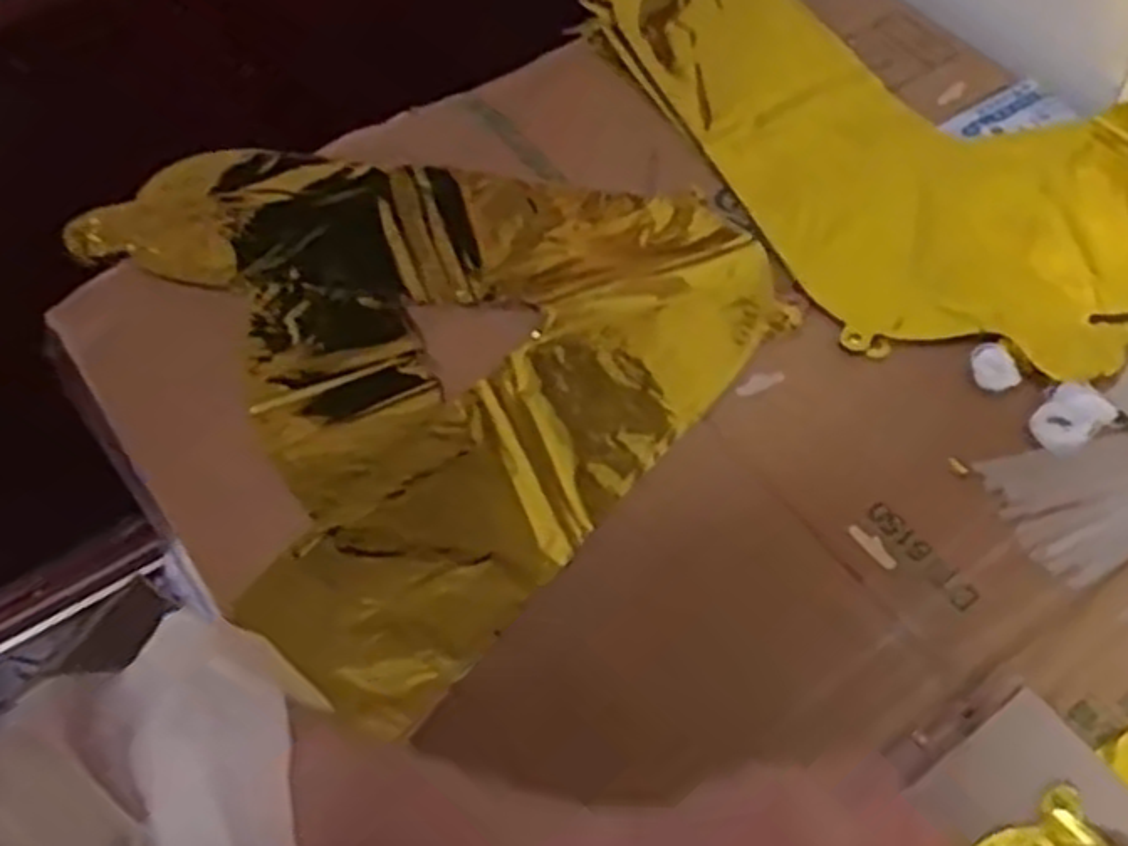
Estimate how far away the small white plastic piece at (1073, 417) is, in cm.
54.3
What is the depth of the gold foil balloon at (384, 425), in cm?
61.7
